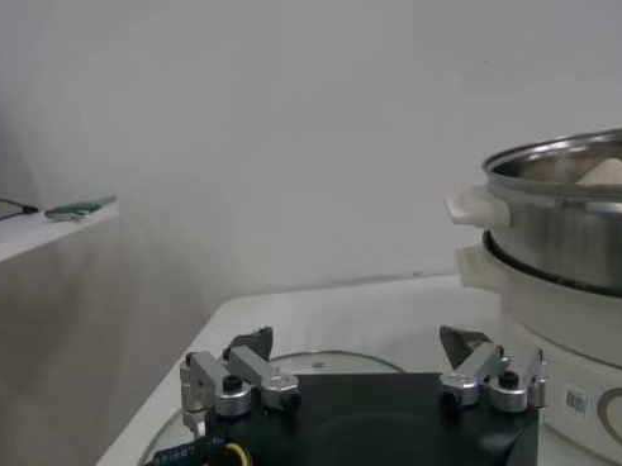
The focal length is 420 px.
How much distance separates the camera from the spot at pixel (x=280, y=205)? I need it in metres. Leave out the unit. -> 0.706
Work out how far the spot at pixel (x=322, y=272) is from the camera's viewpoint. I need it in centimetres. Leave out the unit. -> 72.7
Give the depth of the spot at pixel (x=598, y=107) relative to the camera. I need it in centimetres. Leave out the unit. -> 57.9
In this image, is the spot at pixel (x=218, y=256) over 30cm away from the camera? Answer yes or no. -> yes
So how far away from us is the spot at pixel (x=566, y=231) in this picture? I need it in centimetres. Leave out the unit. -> 26.3
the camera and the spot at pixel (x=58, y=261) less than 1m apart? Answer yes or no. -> yes
